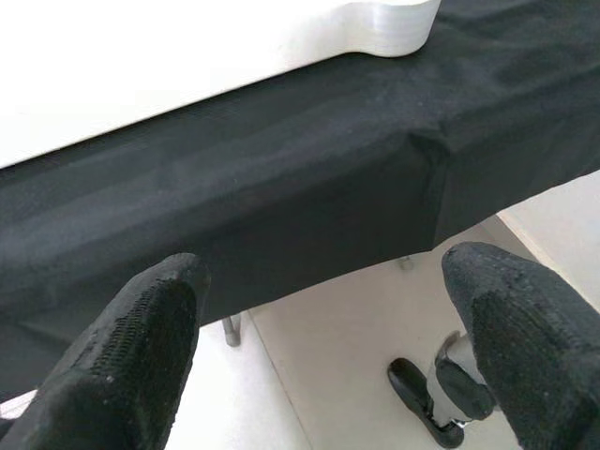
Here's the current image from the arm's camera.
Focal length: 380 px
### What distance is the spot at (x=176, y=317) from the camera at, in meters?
Looks like 0.078 meters.

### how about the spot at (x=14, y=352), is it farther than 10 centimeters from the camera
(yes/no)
Yes

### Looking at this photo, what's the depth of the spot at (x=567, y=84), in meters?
Somewhere near 0.223 meters.

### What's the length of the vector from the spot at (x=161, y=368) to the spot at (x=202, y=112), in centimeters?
That's roughly 17.3 centimeters.

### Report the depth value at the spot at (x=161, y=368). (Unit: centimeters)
Roughly 7.0 centimeters from the viewpoint.

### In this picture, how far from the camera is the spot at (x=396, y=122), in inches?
Maybe 8.1 inches.

